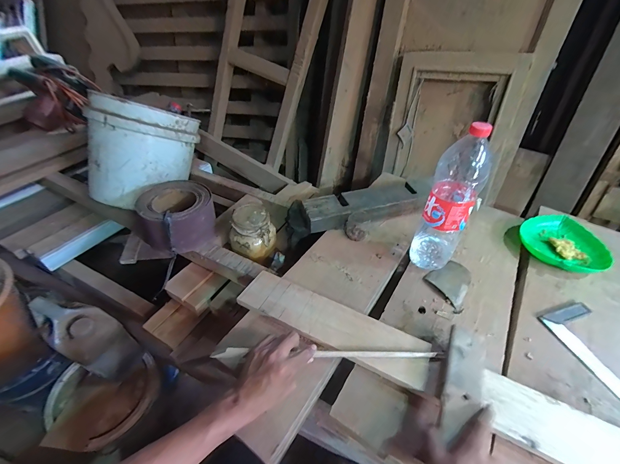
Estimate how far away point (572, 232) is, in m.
0.663
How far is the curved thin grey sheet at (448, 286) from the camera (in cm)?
60.2
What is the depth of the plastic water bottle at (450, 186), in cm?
55.2
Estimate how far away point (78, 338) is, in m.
0.673
